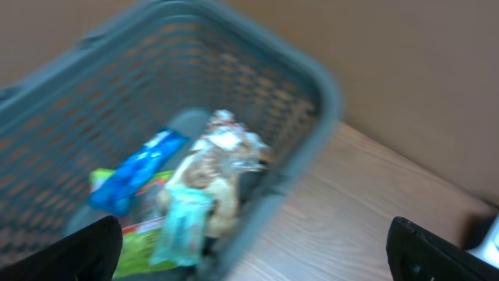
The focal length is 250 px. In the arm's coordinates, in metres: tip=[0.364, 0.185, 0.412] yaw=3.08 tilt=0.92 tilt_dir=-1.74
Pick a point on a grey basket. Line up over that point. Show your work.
Grey basket: at (179, 61)
Going straight down, the gripper lands at: (225, 251)
Error right in the picture ≈ -0.090 m
Error up in the picture ≈ 0.306 m
Picture right, in the arm's axes = (cos(yaw), sin(yaw)) = (cos(3.08), sin(3.08)) = (-0.998, 0.062)
Picture up, in the arm's axes = (-sin(yaw), cos(yaw)) = (-0.062, -0.998)
Move = error right · picture right + error up · picture up = -0.090 · (-0.998, 0.062) + 0.306 · (-0.062, -0.998) = (0.071, -0.311) m
New position = tip + move = (0.364, 0.185) + (0.071, -0.311) = (0.435, -0.126) m
Distance to move = √(0.071² + (-0.311)²) = 0.319 m
Lined up before moving (within 0.02 m)? 0.319 ≥ 0.02, so no
